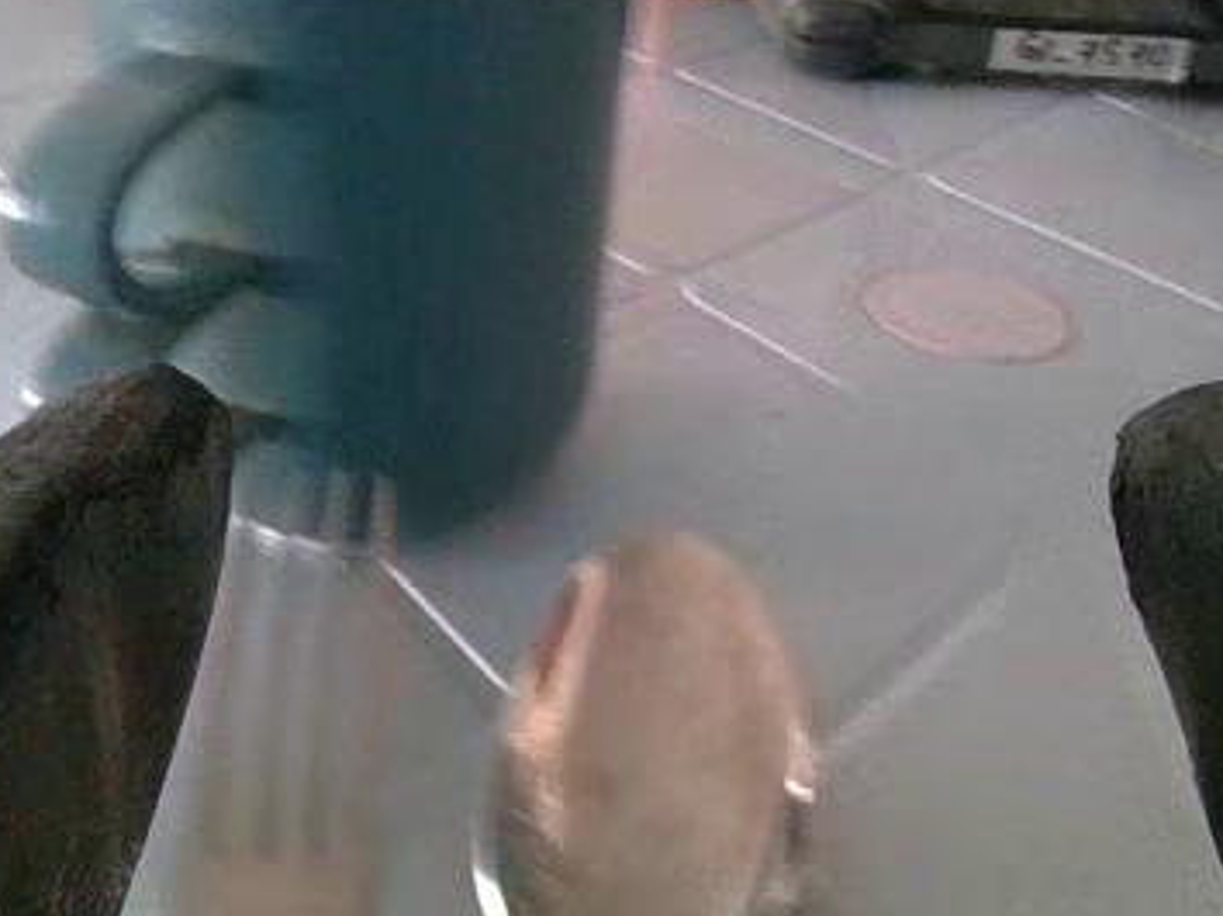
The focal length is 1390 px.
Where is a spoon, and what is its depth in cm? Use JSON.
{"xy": [651, 782], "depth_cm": 16.3}
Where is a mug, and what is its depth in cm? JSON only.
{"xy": [329, 167], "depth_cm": 17.6}
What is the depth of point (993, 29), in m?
0.431
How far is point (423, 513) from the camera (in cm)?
20.8
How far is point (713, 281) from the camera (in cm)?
30.4
